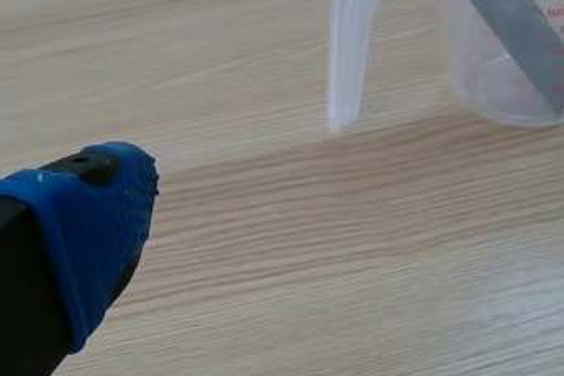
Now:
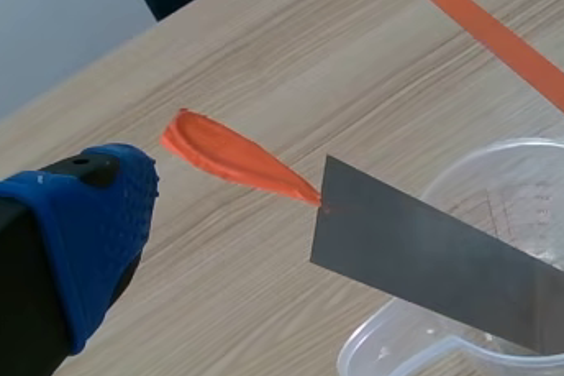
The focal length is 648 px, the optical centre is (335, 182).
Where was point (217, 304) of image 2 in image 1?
[237, 33]
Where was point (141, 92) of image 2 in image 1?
out of view
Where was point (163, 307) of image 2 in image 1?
[188, 27]
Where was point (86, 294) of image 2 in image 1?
on the gripper
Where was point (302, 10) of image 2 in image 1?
out of view
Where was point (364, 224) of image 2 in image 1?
out of view
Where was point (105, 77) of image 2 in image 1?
out of view
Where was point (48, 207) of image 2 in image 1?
on the gripper
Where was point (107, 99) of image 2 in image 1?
out of view
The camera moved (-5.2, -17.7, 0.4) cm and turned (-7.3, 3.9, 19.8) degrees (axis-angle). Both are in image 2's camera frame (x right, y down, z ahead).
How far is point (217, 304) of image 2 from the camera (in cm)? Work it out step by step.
Same point in image 1: (237, 33)
Lens distortion: small
Corrected for the turn = (237, 33) rotated by (7.3, -3.9, -19.8) degrees = (126, -6)
Parallax in y = -6 − 304 = -310 px
Pixels from centre = -6 − 182 = -188 px
Depth = (focal length × move down − pixels from centre × move ahead) / parallax = (648 × (-17.7) − (-188) × 0.4) / (-310) = (-11469.6 − (-75.2)) / (-310) = -11394.4 / (-310) = 36.8 cm
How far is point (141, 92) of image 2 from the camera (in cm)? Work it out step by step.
Same point in image 1: out of view, so can't triangulate
Depth by eye ≈ 49.7 cm
